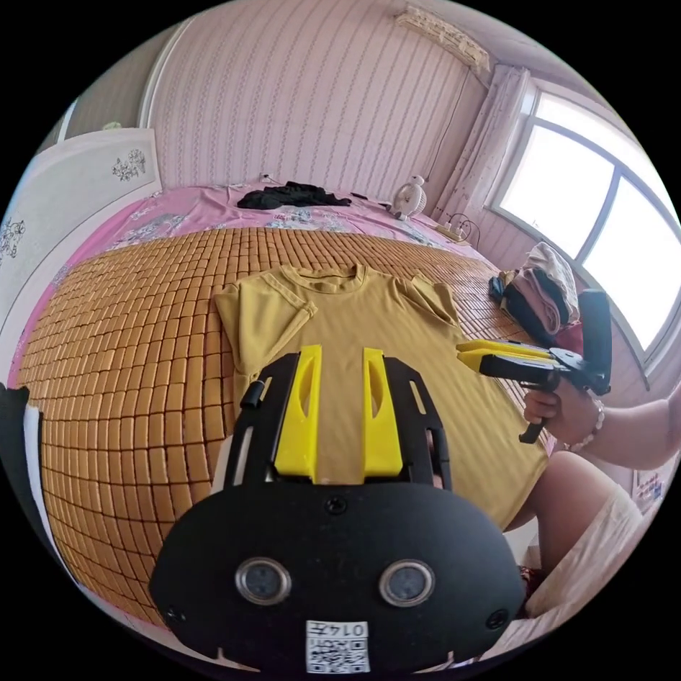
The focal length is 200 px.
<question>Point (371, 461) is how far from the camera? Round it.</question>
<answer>Approx. 6 centimeters.</answer>
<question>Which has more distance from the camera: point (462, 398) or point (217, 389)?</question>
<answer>Point (462, 398).</answer>
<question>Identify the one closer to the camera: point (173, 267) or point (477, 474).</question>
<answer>Point (477, 474).</answer>
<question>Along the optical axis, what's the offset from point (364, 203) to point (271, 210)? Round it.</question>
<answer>Approx. -49 centimeters.</answer>
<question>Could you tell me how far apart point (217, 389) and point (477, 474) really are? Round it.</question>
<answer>Approx. 38 centimeters.</answer>
